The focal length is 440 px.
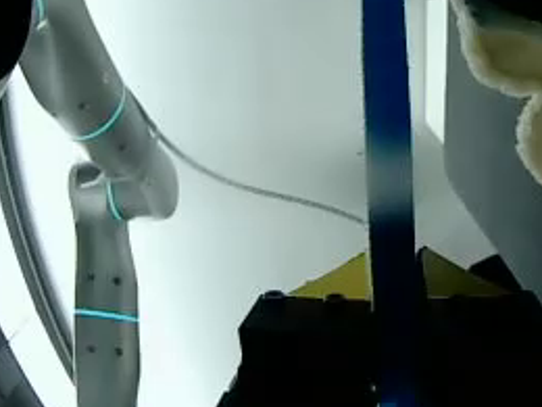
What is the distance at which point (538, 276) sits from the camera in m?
0.344

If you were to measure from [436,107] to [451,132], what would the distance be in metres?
0.734

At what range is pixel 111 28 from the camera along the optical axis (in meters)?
1.573

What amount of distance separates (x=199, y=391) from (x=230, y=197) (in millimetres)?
1155

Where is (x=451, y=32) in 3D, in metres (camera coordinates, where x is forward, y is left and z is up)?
(0.586, -0.268, 0.256)

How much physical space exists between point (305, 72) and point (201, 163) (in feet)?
1.787

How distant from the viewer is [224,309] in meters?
1.983

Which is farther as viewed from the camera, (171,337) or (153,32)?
(171,337)

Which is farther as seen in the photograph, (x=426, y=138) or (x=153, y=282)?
(x=153, y=282)

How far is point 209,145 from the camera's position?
5.528ft

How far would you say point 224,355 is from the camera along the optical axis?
2.092 m

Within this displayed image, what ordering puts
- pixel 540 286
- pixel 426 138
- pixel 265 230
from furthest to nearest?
pixel 265 230, pixel 426 138, pixel 540 286

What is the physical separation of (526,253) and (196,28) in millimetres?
1431

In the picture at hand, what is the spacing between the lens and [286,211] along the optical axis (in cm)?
174.9

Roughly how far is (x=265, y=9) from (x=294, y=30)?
0.429ft

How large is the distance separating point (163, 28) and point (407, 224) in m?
1.651

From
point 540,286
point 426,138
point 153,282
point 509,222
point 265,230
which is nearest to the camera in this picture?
point 540,286

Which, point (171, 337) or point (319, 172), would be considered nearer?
point (319, 172)

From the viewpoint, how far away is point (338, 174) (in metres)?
1.653

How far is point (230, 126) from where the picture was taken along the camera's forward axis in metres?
1.643

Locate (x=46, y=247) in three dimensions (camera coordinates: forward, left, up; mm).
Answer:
(2037, 1153, -281)

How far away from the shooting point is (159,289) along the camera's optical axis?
1993 mm

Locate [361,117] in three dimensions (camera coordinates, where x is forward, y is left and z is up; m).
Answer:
(1.556, -0.328, 0.311)
